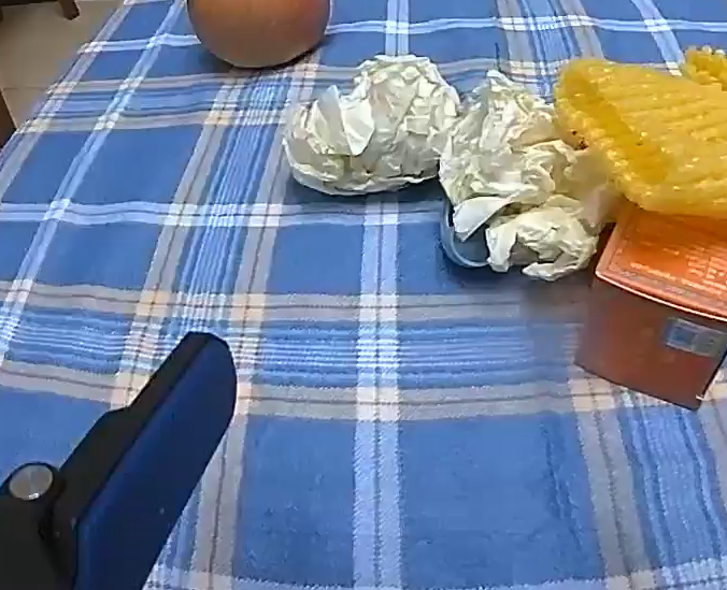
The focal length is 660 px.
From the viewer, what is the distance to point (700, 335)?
0.163m

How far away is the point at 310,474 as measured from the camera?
0.193m

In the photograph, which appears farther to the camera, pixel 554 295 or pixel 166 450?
pixel 554 295

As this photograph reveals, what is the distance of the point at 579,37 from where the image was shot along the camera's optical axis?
1.064 feet

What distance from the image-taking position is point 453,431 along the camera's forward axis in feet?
0.642

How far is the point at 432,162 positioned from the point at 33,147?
0.220 metres

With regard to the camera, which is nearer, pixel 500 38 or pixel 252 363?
pixel 252 363

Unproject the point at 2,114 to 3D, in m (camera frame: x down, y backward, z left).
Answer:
(-0.351, -1.321, 0.848)

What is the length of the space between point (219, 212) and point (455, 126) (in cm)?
10.6

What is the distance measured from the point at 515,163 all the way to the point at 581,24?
0.182 m

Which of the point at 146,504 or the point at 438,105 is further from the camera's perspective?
the point at 438,105

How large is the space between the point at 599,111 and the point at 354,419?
0.119 metres

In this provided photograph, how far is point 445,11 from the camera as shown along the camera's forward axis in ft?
1.176

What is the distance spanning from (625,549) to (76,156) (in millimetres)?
291

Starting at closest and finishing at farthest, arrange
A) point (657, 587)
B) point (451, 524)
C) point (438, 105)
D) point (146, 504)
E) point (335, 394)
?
point (146, 504) < point (657, 587) < point (451, 524) < point (335, 394) < point (438, 105)

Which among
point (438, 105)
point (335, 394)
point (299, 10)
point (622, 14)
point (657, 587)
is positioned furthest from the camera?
point (622, 14)

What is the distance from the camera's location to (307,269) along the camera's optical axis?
245 millimetres

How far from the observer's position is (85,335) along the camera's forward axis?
236 mm

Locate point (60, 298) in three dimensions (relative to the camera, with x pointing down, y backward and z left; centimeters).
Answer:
(0.7, -24.8, 12.2)

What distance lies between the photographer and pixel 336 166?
9.47 inches

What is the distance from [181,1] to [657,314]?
38.0 centimetres

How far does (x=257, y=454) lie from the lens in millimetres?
199

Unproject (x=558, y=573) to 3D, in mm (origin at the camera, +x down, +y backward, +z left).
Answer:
(77, -162, -47)
